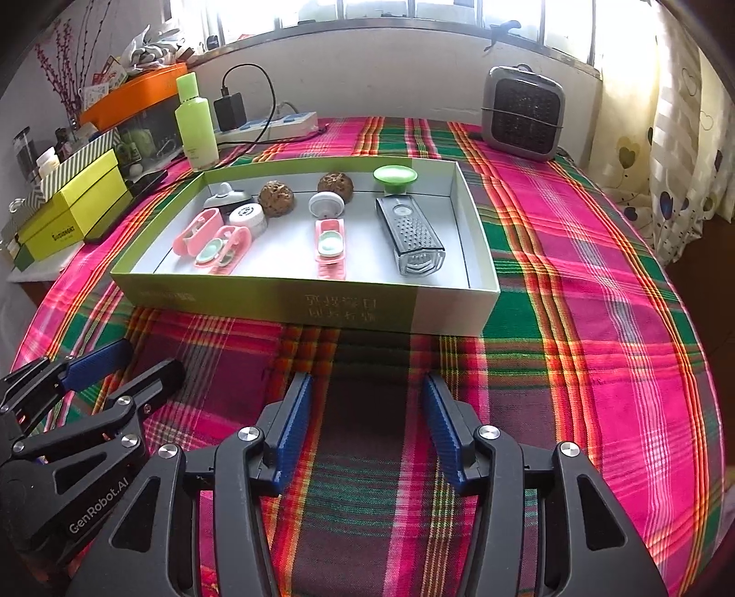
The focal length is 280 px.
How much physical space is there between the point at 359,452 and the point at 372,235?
0.14 meters

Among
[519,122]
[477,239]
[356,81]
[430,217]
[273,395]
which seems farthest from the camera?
[356,81]

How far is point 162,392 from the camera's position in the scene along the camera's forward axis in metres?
0.11

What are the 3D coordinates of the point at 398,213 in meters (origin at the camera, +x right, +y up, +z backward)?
(0.021, 0.060, -0.173)

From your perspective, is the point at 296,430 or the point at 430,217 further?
the point at 430,217

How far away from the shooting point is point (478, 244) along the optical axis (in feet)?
0.48

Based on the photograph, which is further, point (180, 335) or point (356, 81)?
point (356, 81)

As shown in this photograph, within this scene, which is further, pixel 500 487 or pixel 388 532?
pixel 388 532

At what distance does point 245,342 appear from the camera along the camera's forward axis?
144 millimetres

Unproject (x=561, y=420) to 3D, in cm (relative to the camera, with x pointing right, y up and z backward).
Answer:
(9.7, -5.6, -10.7)

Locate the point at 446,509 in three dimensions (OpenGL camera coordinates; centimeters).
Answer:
(3.3, -8.2, -9.0)

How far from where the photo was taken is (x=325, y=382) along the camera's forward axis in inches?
5.09

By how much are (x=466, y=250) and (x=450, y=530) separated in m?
0.16

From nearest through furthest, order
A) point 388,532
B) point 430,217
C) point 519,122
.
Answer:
1. point 388,532
2. point 430,217
3. point 519,122

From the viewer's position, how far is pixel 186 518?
4.7cm

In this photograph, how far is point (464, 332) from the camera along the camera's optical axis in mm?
136

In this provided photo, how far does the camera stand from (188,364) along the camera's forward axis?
136mm

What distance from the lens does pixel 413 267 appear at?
15.9 cm

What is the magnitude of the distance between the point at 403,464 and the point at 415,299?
71 mm

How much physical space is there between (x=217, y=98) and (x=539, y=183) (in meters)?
0.68

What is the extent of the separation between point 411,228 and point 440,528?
0.16 m

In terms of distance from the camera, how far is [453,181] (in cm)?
20.7

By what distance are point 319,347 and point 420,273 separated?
0.07 meters
